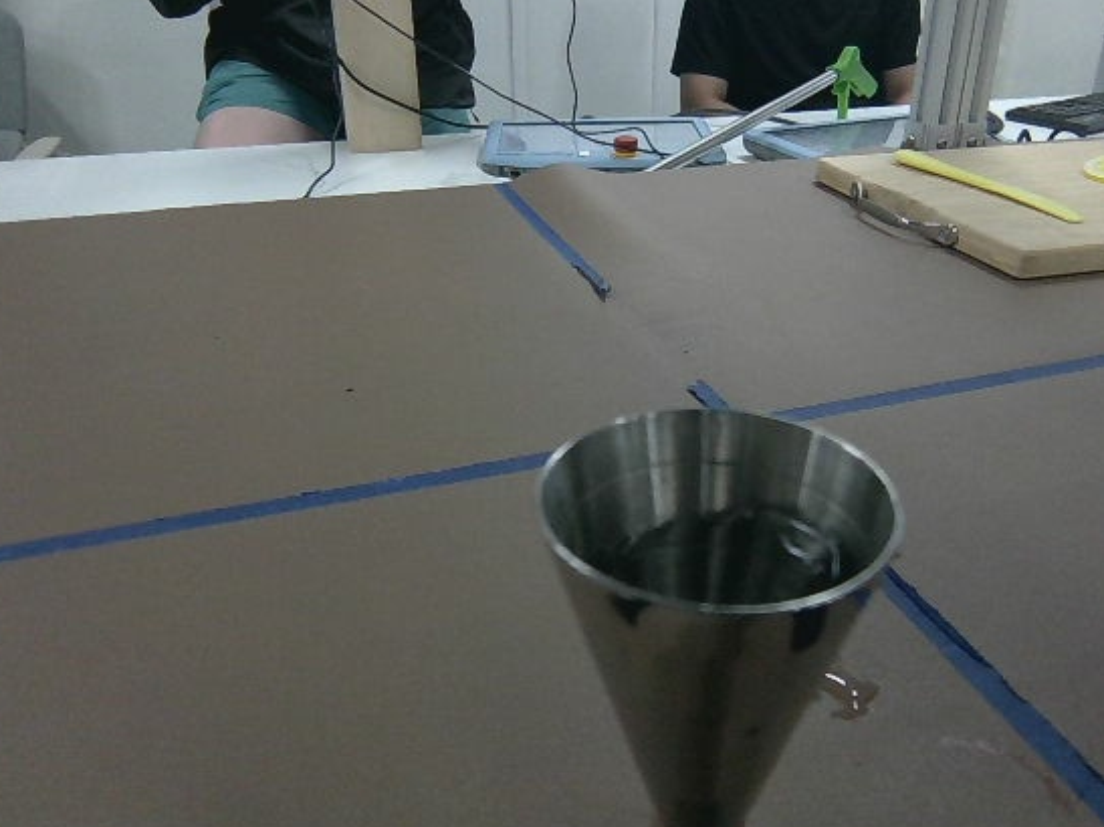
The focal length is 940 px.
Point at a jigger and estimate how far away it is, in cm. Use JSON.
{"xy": [717, 535], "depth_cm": 14.9}
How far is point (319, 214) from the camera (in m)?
0.64
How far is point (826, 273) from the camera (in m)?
0.55
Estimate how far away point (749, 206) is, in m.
0.67
